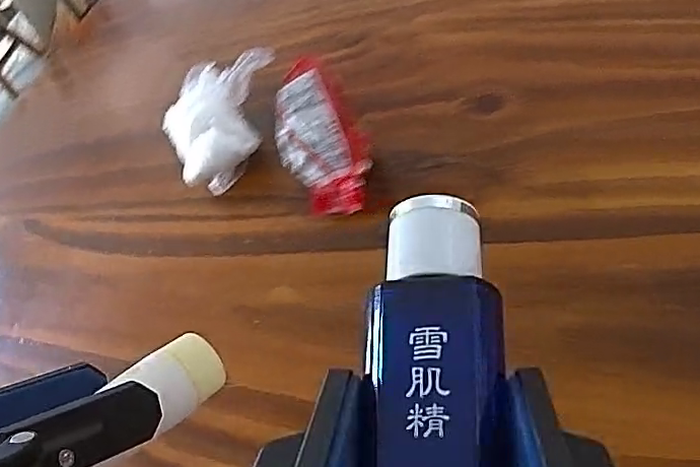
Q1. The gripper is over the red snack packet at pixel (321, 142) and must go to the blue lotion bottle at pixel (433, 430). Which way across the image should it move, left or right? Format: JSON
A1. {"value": "right"}

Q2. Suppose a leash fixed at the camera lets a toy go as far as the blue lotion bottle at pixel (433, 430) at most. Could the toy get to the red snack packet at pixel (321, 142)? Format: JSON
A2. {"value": "no"}

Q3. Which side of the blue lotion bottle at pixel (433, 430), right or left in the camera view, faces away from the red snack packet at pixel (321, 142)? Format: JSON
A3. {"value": "right"}

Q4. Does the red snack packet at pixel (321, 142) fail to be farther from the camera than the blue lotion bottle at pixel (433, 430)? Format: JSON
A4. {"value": "no"}

